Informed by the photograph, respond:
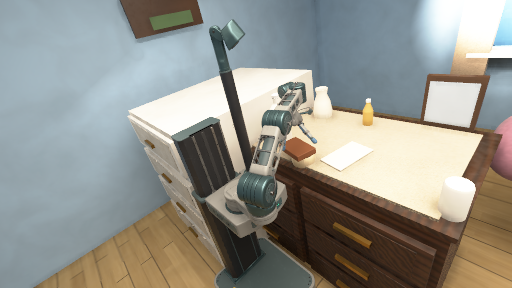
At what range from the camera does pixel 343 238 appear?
1.171 m

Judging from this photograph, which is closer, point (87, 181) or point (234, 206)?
point (234, 206)

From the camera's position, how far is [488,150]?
3.562ft

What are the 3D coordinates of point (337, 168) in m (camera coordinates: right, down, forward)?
(0.405, 0.122, 1.155)

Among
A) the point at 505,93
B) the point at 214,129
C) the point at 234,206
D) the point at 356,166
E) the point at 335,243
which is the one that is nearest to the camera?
the point at 234,206

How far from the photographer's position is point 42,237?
195.7 centimetres

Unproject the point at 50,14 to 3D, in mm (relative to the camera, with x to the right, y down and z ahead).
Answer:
(-1465, -923, 1656)

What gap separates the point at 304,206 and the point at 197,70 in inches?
73.38

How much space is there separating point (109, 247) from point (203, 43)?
2.231m

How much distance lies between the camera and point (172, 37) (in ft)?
7.321

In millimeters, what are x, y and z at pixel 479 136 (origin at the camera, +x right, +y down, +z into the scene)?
(1119, -38, 1163)

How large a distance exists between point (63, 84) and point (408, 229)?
2401mm

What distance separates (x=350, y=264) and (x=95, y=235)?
228.7 centimetres

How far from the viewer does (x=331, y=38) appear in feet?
11.337

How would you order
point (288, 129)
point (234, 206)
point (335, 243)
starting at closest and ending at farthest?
point (288, 129), point (234, 206), point (335, 243)

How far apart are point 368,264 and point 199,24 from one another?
8.075 ft

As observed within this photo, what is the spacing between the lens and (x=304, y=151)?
1215 millimetres

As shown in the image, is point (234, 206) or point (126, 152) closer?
point (234, 206)

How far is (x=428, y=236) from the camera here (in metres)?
0.850

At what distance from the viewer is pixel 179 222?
2.324 meters

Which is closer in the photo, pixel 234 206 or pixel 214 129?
pixel 234 206

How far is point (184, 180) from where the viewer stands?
1.415 metres

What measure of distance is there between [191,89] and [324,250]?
5.235ft
